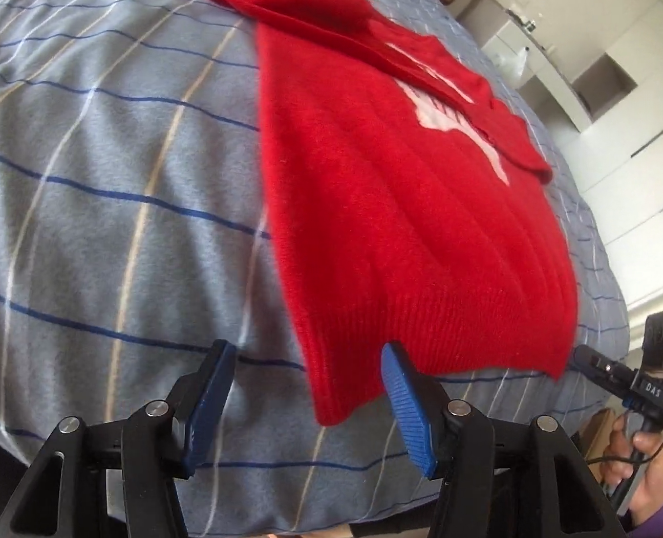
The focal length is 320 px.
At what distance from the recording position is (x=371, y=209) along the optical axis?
0.14 metres

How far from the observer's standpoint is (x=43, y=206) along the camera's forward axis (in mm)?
79

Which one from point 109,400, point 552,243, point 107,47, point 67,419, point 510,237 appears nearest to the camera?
point 67,419

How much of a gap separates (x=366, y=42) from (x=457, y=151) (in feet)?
0.45

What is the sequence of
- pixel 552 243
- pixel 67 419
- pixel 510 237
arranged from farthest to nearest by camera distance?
1. pixel 552 243
2. pixel 510 237
3. pixel 67 419

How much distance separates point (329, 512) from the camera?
0.14 meters

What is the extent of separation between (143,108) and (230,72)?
0.06 meters

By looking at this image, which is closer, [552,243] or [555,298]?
[555,298]

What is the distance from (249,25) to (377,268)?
197 millimetres

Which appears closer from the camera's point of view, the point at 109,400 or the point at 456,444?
the point at 456,444

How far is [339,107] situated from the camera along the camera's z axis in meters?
0.16

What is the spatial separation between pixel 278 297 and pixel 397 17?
0.51m

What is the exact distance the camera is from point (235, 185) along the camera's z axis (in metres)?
0.12

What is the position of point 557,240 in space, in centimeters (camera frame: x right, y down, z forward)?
(24.9, -3.0, 28.2)

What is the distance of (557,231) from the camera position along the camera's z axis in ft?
0.97

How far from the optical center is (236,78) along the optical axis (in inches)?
5.63

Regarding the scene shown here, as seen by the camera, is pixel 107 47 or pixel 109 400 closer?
pixel 109 400

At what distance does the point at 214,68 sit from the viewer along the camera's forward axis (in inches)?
5.46

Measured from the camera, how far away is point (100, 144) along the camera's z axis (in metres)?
0.10

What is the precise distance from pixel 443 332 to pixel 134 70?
0.21 meters

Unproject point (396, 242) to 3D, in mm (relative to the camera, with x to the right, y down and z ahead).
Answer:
(30, -12, 143)

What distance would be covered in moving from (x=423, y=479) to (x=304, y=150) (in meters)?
0.21

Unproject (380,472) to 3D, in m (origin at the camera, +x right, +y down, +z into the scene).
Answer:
(0.030, 0.116, 0.153)
